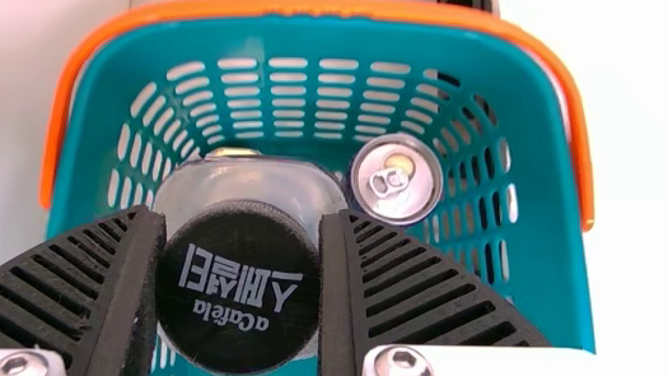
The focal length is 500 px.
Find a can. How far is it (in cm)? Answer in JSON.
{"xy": [397, 179], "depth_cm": 29.5}
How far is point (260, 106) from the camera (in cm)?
38.5
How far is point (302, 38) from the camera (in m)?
0.307
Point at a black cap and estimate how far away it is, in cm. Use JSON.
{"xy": [239, 270], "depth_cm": 11.1}
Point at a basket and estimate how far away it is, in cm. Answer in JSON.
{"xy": [286, 77], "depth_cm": 34.7}
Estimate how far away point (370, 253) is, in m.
0.105
